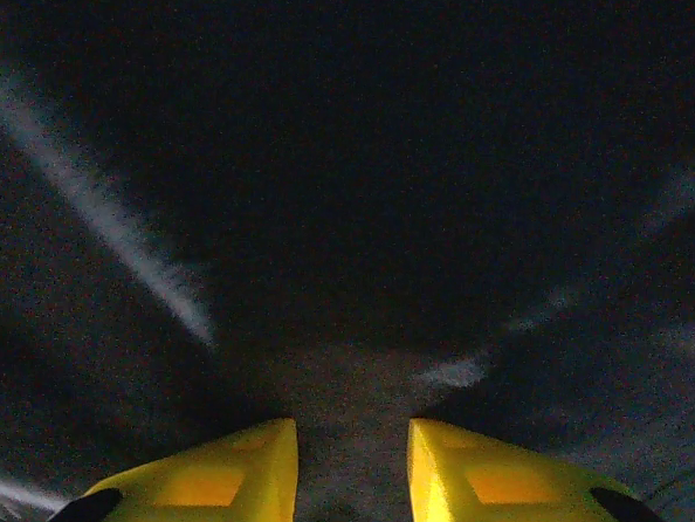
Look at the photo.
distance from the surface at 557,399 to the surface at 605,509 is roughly 39 millimetres
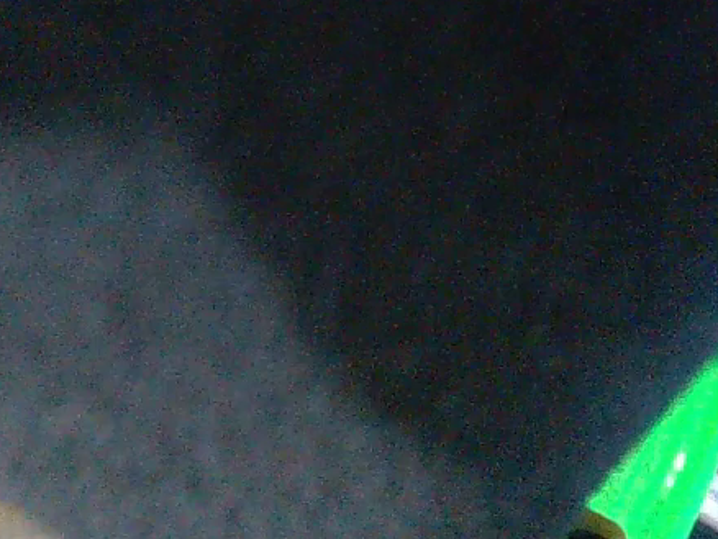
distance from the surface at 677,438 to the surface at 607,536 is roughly 416 millimetres
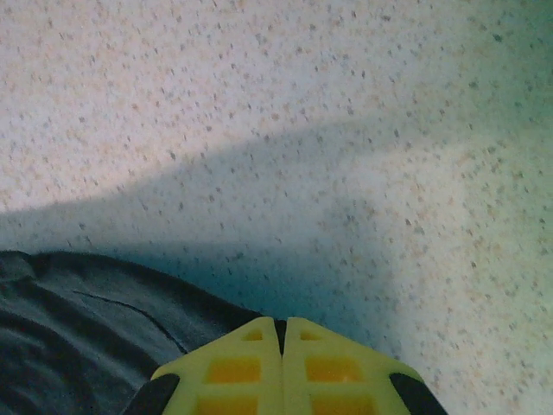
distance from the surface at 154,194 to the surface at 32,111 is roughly 110 millimetres
